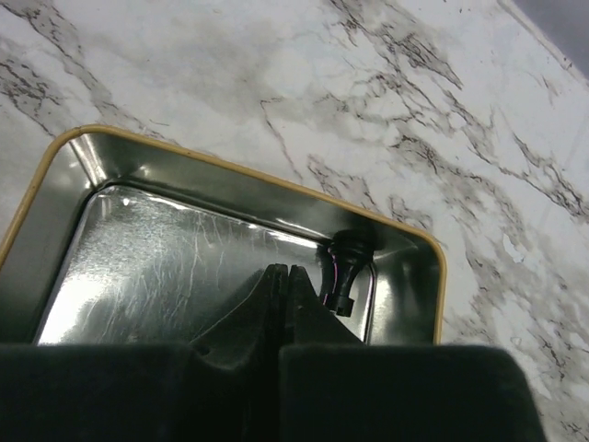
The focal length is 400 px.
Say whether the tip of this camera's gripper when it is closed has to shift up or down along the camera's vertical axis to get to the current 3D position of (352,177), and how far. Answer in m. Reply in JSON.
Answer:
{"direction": "up", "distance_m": 0.039}

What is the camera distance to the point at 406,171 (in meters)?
0.187

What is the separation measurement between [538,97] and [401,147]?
10.6 centimetres

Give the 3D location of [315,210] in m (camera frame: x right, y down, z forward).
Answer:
(0.008, -0.004, 0.156)

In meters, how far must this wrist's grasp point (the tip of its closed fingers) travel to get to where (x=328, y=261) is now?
0.023

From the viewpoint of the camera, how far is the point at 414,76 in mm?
202

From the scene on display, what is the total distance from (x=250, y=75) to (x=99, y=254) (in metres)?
0.096

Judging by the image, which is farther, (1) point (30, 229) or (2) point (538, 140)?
(2) point (538, 140)

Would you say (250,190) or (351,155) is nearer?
(250,190)

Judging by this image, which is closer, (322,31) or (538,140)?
(322,31)

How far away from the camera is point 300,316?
0.302ft

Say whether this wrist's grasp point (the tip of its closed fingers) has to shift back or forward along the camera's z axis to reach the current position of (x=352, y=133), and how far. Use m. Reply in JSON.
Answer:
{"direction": "forward", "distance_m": 0.034}

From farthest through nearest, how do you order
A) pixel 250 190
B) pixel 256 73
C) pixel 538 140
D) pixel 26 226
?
pixel 538 140, pixel 256 73, pixel 250 190, pixel 26 226

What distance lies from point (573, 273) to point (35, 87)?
10.24 inches

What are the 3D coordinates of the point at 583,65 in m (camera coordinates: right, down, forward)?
(0.183, -0.098, 0.247)

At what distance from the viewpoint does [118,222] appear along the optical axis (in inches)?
5.72

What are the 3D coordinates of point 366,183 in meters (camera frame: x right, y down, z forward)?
(0.032, -0.017, 0.179)

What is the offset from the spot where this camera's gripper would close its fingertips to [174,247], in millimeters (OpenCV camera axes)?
(-43, -10, 0)

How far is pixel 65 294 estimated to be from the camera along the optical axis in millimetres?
136

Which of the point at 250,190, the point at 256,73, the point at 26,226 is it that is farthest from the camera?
the point at 256,73

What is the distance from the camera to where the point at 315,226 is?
0.539 ft

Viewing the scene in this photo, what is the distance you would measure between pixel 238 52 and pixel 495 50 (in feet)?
0.494

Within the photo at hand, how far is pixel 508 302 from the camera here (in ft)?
0.619

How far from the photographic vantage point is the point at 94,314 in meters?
0.137

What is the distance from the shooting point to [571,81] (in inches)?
9.48

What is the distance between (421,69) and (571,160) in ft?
0.345

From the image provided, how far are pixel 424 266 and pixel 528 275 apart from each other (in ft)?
0.231
